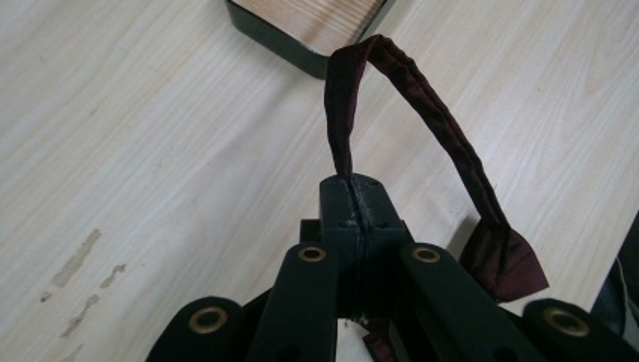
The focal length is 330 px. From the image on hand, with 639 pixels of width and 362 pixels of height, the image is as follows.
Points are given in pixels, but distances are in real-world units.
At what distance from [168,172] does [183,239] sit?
4.4cm

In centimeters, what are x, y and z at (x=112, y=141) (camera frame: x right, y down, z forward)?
(-13.6, -2.6, 21.2)

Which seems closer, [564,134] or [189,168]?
[189,168]

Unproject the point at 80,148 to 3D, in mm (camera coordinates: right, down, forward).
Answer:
(-155, -21, 210)

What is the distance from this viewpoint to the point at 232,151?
216 millimetres

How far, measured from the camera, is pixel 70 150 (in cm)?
21.0

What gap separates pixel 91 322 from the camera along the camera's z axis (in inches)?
7.58

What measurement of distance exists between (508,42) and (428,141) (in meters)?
0.103

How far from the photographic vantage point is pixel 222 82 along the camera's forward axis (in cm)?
22.5

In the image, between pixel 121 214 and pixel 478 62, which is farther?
pixel 478 62

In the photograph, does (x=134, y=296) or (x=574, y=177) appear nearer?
(x=134, y=296)

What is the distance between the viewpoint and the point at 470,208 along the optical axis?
22.0cm

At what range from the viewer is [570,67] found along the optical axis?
0.245 m

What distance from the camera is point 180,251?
0.666ft

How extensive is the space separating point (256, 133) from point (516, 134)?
18.3 centimetres

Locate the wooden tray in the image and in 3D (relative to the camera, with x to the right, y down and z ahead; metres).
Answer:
(317, 30), at (-0.002, -0.104, 0.227)

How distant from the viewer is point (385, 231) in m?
0.082

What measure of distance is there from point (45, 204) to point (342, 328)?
0.200m
